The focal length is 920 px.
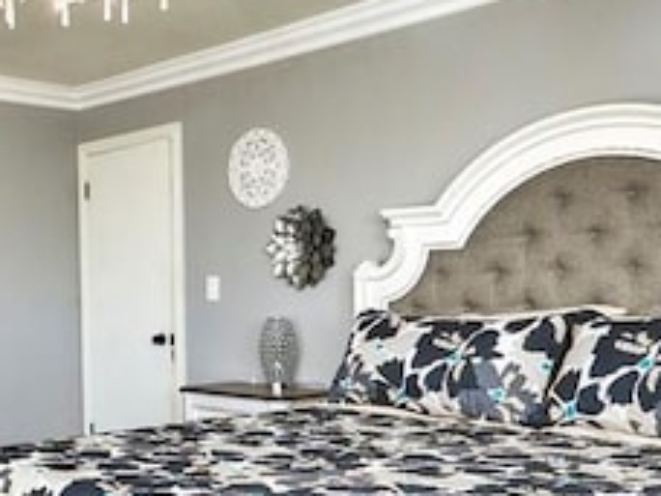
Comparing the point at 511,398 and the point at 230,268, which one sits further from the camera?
the point at 230,268

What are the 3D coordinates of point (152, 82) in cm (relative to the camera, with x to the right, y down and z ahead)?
(-96, -88, 487)

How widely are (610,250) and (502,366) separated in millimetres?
637

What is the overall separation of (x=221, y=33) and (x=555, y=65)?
1.49 meters

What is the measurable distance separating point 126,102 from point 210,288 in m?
1.22

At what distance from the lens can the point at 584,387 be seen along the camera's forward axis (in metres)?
2.91

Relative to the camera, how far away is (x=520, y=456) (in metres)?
2.49

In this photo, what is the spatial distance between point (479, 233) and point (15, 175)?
263cm

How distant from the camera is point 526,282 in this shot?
3.58 m

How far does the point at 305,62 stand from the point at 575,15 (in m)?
1.19

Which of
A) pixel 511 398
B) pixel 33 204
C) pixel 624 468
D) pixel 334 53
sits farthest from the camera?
pixel 33 204

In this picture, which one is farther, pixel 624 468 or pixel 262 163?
pixel 262 163

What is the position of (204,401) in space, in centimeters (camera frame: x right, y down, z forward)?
(-56, 68, 400)

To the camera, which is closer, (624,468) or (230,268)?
(624,468)

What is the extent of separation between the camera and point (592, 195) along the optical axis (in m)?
3.48

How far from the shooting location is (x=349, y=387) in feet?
11.0

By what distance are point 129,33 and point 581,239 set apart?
7.01 feet

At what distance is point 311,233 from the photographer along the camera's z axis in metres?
4.17

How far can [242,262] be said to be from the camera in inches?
177

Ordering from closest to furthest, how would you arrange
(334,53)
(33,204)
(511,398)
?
(511,398) → (334,53) → (33,204)

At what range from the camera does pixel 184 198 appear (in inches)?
186

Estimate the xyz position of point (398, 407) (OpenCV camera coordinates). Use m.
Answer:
(0.21, 0.54, 3.21)

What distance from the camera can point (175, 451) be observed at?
244 cm
